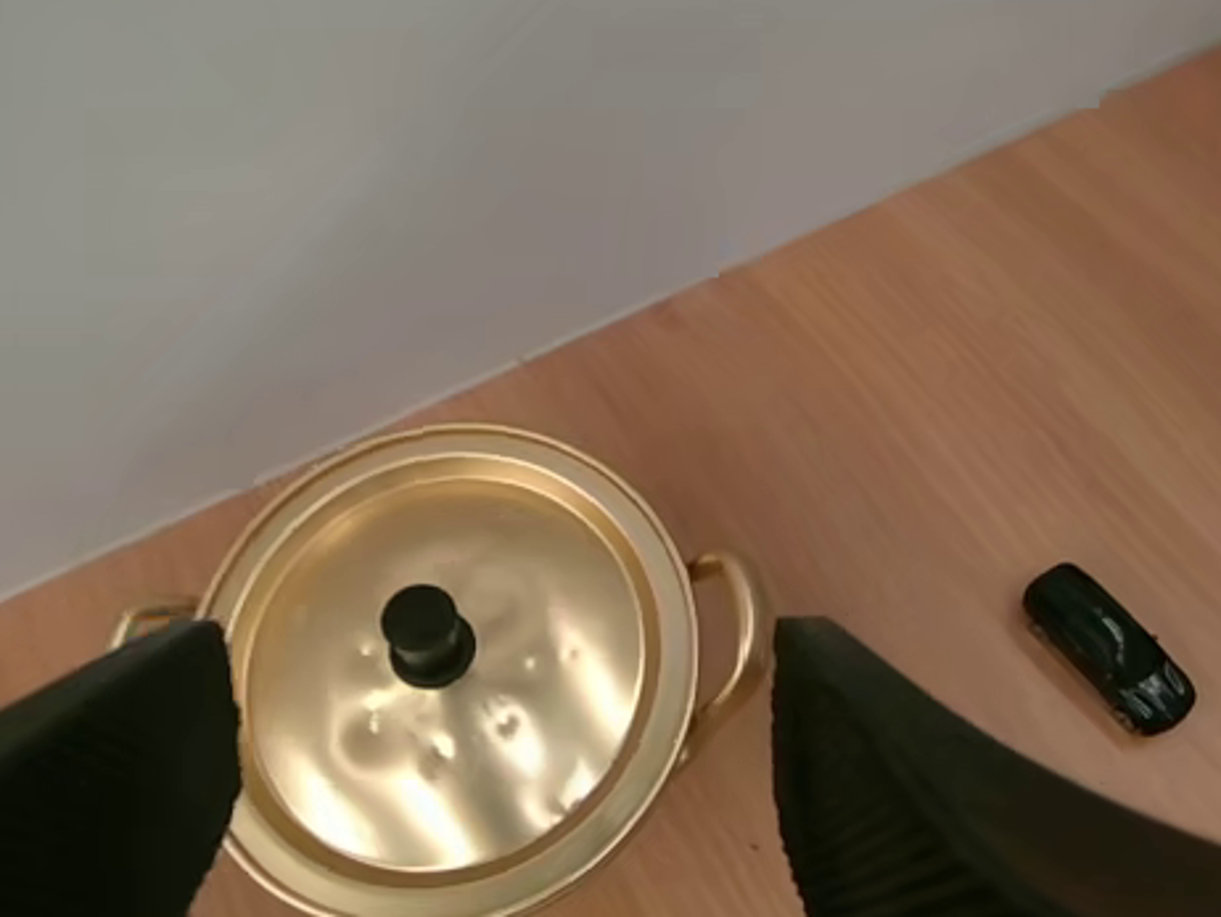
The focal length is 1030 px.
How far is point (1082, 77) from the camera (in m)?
0.54
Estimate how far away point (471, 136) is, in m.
0.38
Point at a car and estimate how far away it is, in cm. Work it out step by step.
Location: (1113, 651)
Endpoints: (1081, 675), (1137, 622)
Size in the image = √((1137 − 1081)² + (675 − 622)²) = 77 px
Physical size ≈ 2.9 cm
Distance from the camera = focal length × physical size ÷ size in the image = 1030 × 2.9 ÷ 77 = 38.8 cm
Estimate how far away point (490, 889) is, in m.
0.30
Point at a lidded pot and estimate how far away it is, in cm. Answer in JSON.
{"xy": [543, 854], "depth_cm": 30.2}
